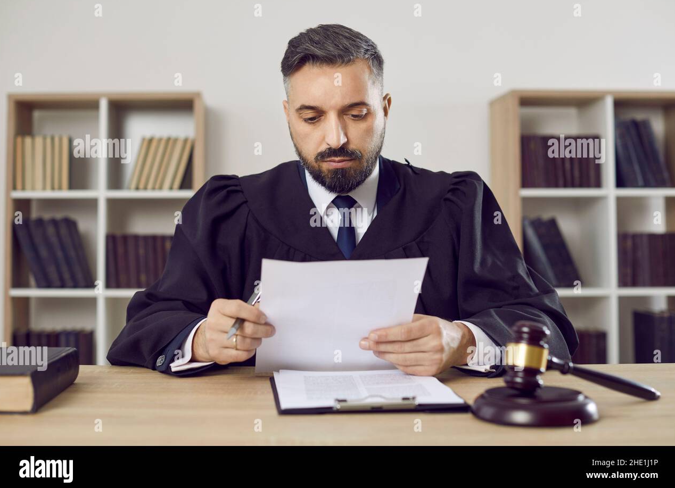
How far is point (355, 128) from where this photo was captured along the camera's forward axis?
1.94 metres

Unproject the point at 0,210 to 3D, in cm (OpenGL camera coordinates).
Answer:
(-203, 20, -387)

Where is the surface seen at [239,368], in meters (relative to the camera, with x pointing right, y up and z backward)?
(-0.23, -0.29, -1.50)

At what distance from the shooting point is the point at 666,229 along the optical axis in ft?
13.0

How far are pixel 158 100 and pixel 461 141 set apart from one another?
179 centimetres

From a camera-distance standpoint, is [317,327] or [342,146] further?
[342,146]

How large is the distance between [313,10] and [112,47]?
123 centimetres

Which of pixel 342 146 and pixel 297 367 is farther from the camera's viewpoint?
pixel 342 146

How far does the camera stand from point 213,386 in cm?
129

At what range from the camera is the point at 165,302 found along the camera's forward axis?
5.70 ft

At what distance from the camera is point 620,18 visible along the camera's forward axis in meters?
4.03

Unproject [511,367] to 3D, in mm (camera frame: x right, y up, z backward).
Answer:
(278, -199, -1026)

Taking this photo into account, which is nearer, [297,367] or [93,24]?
[297,367]

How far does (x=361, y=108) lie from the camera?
193 cm

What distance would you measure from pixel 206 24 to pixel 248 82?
436mm

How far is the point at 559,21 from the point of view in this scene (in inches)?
157

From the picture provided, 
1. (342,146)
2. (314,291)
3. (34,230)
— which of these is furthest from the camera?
(34,230)

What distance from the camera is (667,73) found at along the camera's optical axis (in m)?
4.05

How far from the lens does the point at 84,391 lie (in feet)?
3.99

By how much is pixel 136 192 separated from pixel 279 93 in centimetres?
104

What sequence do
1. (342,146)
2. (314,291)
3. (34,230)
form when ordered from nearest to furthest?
(314,291), (342,146), (34,230)

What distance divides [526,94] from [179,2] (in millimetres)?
2127
